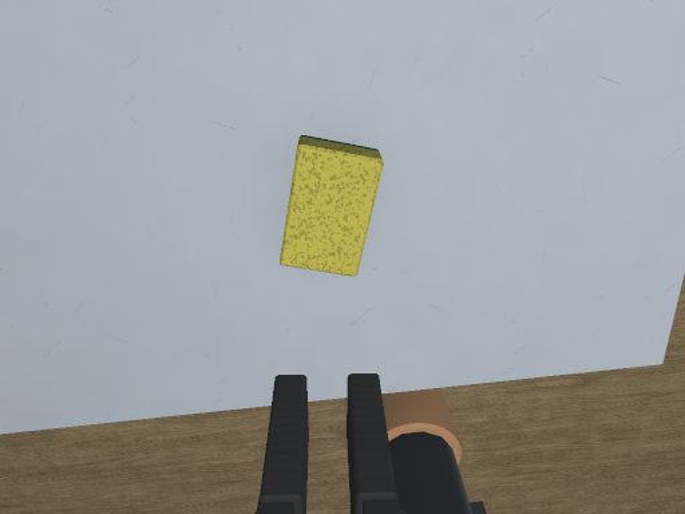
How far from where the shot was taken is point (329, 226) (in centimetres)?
32.6

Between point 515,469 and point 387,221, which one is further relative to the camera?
point 515,469

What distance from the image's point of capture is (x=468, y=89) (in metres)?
0.32

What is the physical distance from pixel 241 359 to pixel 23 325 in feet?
0.59

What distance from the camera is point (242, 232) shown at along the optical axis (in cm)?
36.1

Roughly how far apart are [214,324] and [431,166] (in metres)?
0.22

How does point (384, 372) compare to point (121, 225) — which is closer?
point (121, 225)

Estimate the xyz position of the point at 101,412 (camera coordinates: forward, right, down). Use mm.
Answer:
(434, -222, 144)

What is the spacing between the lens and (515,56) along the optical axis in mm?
313

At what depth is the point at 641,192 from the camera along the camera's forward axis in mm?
357

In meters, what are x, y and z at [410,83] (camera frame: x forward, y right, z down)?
(0.318, 0.046, -0.117)

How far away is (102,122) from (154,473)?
4.854 feet

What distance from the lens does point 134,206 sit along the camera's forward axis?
349 mm

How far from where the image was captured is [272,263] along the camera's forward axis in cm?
37.3

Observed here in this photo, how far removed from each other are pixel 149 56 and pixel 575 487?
1831mm

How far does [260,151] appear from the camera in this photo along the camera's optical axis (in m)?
0.33

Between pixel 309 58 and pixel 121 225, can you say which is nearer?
pixel 309 58
